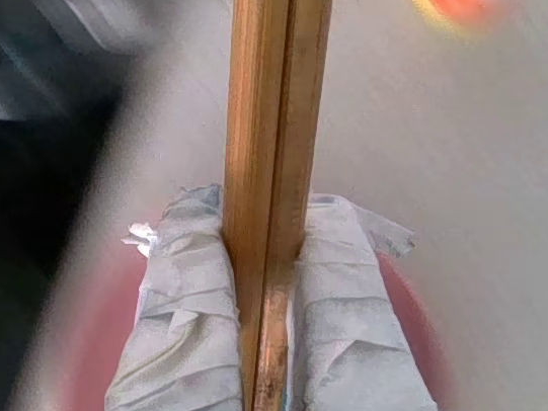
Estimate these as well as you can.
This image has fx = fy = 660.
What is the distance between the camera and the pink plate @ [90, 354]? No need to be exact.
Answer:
approximately 36cm
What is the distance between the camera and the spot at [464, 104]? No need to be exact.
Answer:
approximately 40cm
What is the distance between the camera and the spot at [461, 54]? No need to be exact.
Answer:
approximately 40cm
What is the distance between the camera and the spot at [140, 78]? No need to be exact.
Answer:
approximately 40cm
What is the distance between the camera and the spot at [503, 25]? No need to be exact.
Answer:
approximately 40cm
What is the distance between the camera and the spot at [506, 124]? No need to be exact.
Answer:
approximately 39cm
